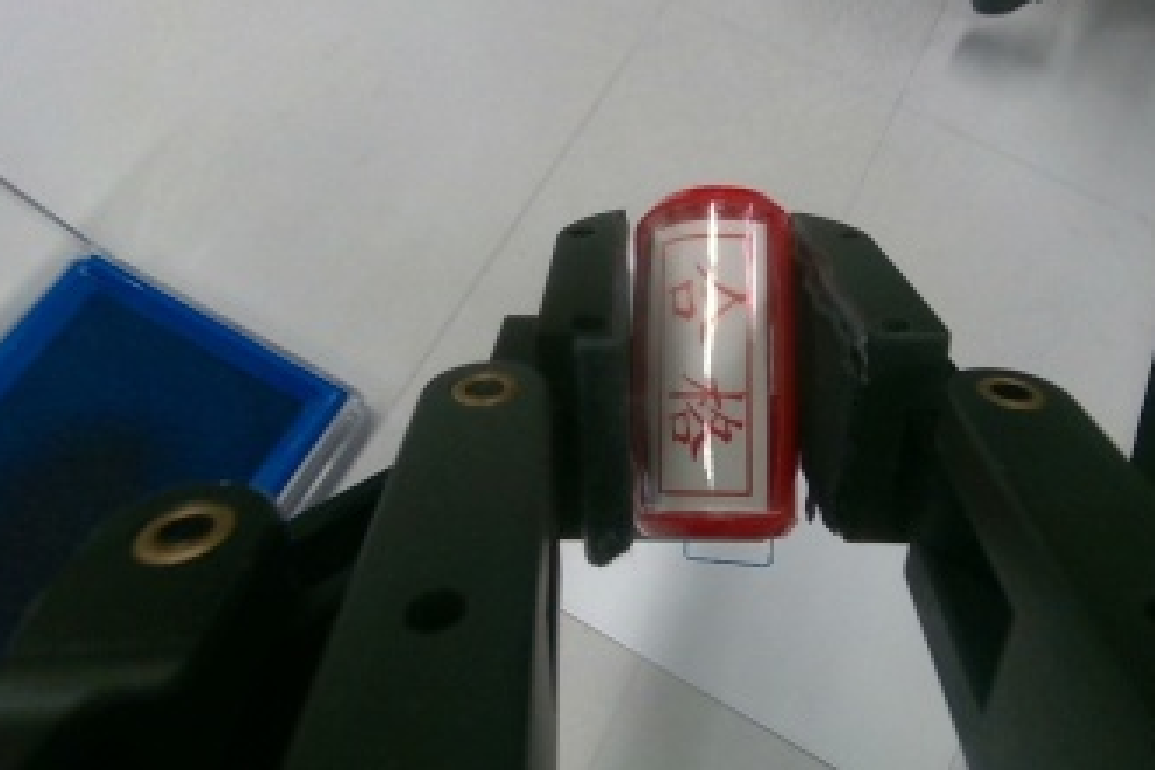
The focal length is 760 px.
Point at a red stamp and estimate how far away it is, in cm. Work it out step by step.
Pixel: (712, 365)
Endpoints: (714, 187), (714, 540)
Apparent size = 540 - 187 = 353 px
True size ≈ 4.8 cm
Depth = focal length · true size / apparent size = 760 · 4.8 / 353 = 10.3 cm
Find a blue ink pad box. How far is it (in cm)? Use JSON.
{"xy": [71, 439], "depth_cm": 18.6}
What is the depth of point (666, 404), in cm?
10.1
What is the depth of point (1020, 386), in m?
0.08
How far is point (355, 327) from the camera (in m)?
0.22
